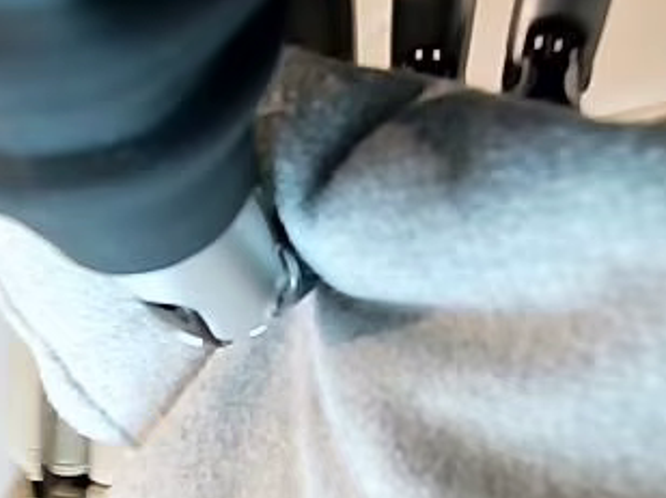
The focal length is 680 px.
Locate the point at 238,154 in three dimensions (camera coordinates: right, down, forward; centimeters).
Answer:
(-1.1, -1.1, 8.2)

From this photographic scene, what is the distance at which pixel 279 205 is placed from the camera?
0.361ft

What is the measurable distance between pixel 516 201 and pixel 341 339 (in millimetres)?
38

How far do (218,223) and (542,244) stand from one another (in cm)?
4.7

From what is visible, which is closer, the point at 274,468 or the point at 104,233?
the point at 104,233

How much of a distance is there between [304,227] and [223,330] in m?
0.023

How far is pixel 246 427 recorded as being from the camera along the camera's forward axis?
0.392 feet

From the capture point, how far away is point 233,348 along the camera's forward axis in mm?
120

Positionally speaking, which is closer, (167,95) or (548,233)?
(167,95)

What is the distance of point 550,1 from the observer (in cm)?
12.5

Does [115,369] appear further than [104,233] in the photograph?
Yes

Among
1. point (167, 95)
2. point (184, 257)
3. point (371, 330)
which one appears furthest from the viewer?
point (371, 330)

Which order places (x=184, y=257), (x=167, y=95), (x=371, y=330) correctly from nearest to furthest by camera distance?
(x=167, y=95), (x=184, y=257), (x=371, y=330)

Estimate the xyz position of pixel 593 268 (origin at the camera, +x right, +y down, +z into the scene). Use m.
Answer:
(0.038, 0.003, 0.102)

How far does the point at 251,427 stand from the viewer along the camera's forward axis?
0.392 ft

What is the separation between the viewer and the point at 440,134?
4.17 inches

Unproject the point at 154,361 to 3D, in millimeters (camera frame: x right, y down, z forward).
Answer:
(-31, 20, 117)

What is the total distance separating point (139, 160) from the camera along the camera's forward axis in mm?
66

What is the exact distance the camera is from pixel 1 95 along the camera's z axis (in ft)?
0.181

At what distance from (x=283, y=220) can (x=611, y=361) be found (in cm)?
5.4

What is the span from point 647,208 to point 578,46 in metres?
0.045

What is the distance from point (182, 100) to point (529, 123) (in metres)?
0.057

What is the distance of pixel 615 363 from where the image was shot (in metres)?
0.102
